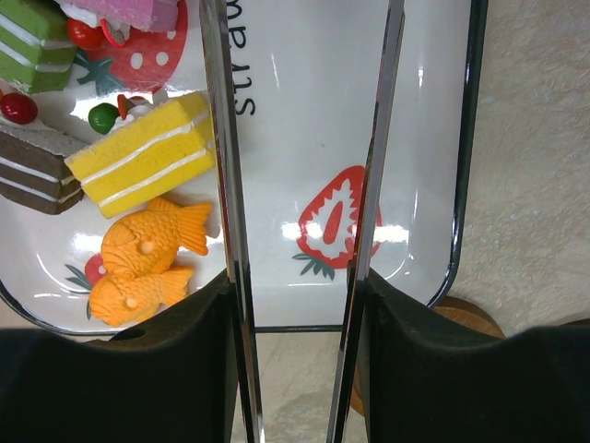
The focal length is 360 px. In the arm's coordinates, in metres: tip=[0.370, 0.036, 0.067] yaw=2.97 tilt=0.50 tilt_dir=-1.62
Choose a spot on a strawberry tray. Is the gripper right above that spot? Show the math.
Strawberry tray: pixel (306, 55)
Where the gripper would land: (305, 219)
Gap right in the image ≈ 0.000 m
Gap up in the image ≈ 0.080 m
Image right, in the arm's axes = (cos(yaw), sin(yaw)) = (cos(2.97), sin(2.97)) = (-0.985, 0.171)
Image up, in the arm's axes = (-sin(yaw), cos(yaw)) = (-0.171, -0.985)
Move = gap right · image right + gap up · image up = 0.000 · (-0.985, 0.171) + 0.080 · (-0.171, -0.985) = (-0.014, -0.079) m
Goal = tip + move = (0.370, 0.036) + (-0.014, -0.079) = (0.356, -0.043) m
Distance to move = √((-0.014)² + (-0.079)²) = 0.080 m
Lined up (within 0.02 m)? 0.080 ≥ 0.02, so no
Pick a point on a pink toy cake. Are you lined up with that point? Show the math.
Pink toy cake: pixel (154, 16)
Where the gripper would land: (305, 219)
Gap right in the image ≈ -0.057 m
Gap up in the image ≈ 0.094 m
Image right, in the arm's axes = (cos(yaw), sin(yaw)) = (cos(2.97), sin(2.97)) = (-0.985, 0.171)
Image up, in the arm's axes = (-sin(yaw), cos(yaw)) = (-0.171, -0.985)
Move = gap right · image right + gap up · image up = -0.057 · (-0.985, 0.171) + 0.094 · (-0.171, -0.985) = (0.040, -0.102) m
Goal = tip + move = (0.370, 0.036) + (0.040, -0.102) = (0.410, -0.066) m
Distance to move = √(0.040² + (-0.102)²) = 0.110 m
Lined up (within 0.02 m)? 0.110 ≥ 0.02, so no
